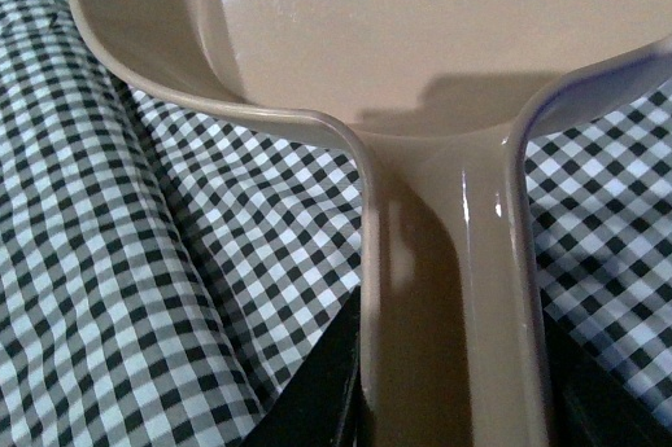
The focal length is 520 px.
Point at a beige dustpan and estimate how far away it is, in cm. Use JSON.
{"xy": [441, 20], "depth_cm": 17.4}
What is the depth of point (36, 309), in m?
0.336
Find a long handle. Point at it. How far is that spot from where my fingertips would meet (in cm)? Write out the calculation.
Where the fingertips would meet: pixel (437, 303), depth ≈ 10.2 cm
Long handle: pixel (453, 369), depth ≈ 8.6 cm
Forward = object depth - fingertip depth = 8.6 - 10.2 = -1.6 cm
Right of the fingertips ≈ 0.1 cm
Down from the fingertips ≈ 0.8 cm
Total distance = sqrt(forward^2 + right^2 + down^2) = sqrt((-1.6)^2 + 0.1^2 + 0.8^2) = 1.8 cm
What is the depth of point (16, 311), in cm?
33.8
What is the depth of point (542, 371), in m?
0.076
